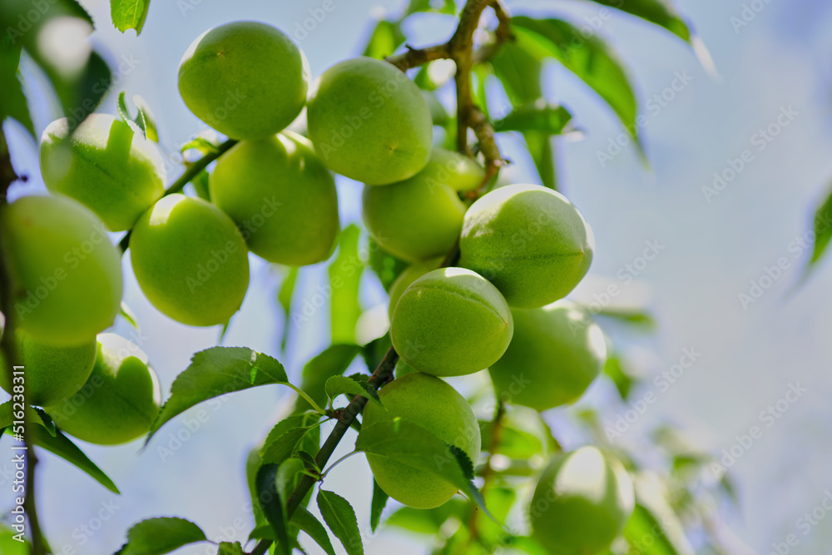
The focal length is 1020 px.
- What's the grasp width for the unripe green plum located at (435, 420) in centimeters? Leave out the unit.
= 3.6
